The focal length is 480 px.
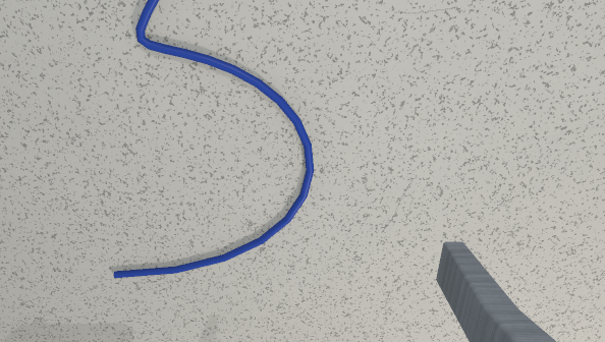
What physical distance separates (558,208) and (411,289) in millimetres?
121

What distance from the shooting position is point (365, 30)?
29.4 centimetres

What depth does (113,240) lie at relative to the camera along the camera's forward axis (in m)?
0.36

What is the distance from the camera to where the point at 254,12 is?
0.938ft

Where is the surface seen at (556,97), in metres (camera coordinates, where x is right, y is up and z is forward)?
(0.159, 0.046, 0.319)

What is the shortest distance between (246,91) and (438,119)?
0.13 m

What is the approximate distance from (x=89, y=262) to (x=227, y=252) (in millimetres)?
112

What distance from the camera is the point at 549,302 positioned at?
0.40m

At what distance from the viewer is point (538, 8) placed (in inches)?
11.53

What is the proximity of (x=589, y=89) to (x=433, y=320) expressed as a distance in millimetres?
209

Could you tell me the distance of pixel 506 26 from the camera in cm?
29.7

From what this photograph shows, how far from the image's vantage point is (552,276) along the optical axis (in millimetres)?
389

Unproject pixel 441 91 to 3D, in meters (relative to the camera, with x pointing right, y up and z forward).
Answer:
(0.087, 0.050, 0.314)

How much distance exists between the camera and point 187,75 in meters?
0.30

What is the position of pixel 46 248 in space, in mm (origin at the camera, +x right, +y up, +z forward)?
(-201, -61, 361)

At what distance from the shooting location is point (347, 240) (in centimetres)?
36.7
